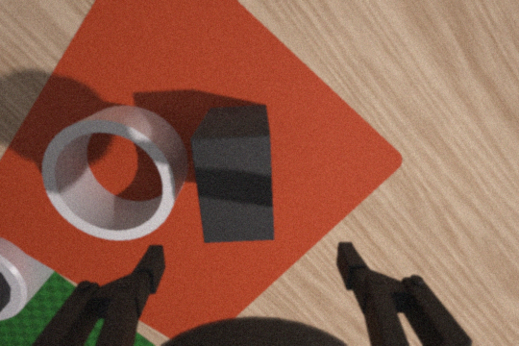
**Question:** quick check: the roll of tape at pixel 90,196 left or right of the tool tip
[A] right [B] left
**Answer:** [B]

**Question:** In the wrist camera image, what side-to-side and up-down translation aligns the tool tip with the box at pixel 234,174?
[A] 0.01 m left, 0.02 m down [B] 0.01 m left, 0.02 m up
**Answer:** [B]

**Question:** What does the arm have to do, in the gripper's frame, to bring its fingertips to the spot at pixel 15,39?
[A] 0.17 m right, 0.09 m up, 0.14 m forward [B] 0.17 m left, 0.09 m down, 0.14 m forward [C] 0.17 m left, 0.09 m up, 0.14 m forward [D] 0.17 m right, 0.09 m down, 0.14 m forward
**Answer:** [C]

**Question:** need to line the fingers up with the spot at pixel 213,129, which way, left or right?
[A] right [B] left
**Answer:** [B]

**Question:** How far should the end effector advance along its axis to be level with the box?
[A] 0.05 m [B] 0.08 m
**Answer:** [A]

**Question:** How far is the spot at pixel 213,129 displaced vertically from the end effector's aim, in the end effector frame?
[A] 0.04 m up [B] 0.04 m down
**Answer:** [A]

